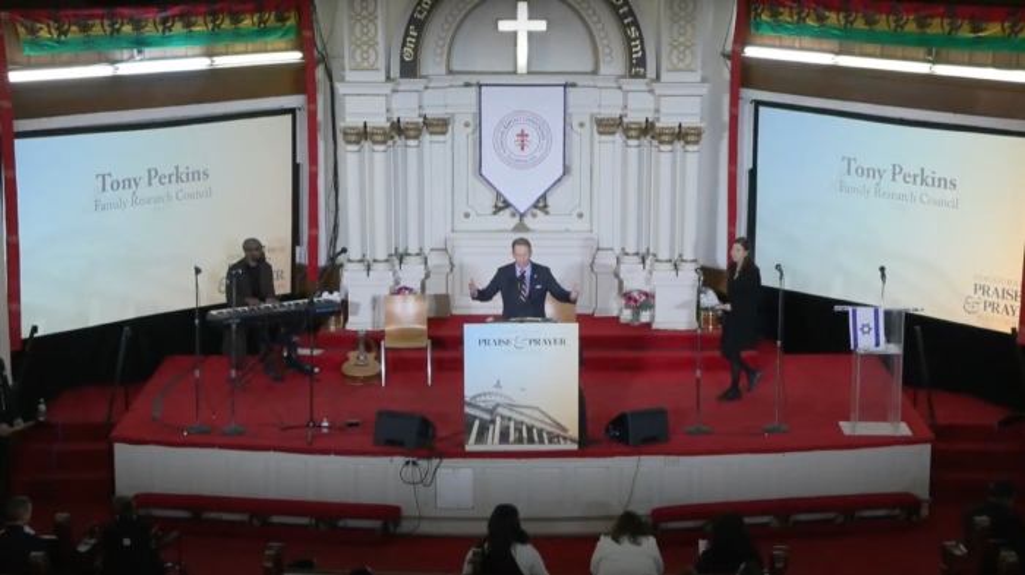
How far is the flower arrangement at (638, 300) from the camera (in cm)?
1820.3
